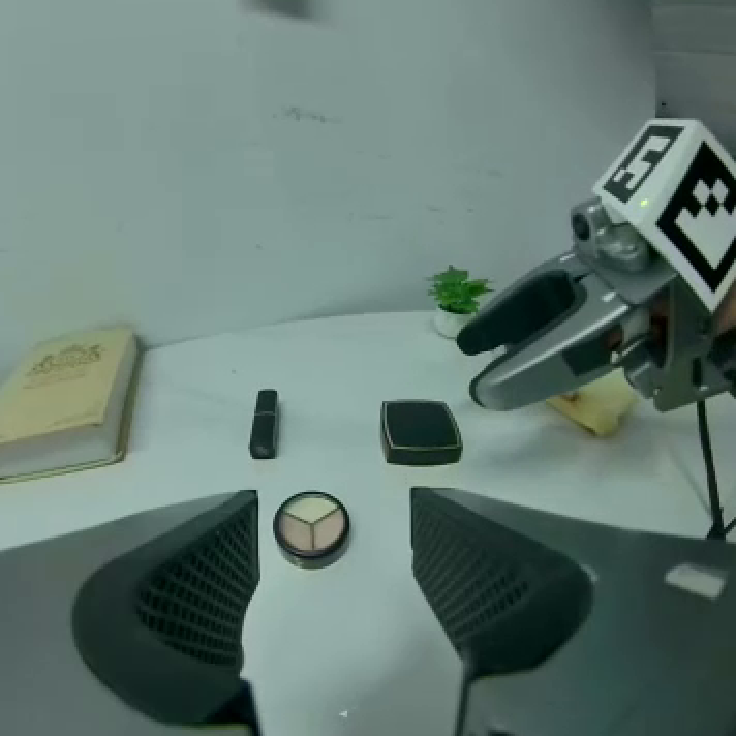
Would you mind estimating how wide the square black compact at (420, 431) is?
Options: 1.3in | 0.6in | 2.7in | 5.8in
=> 2.7in
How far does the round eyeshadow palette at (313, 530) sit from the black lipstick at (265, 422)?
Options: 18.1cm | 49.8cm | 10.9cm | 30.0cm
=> 10.9cm
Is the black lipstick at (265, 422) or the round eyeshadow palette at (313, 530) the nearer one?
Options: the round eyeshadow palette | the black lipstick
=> the round eyeshadow palette
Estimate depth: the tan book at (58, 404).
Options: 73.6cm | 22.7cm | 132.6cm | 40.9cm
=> 22.7cm
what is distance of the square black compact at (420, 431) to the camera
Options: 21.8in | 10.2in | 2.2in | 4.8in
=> 10.2in
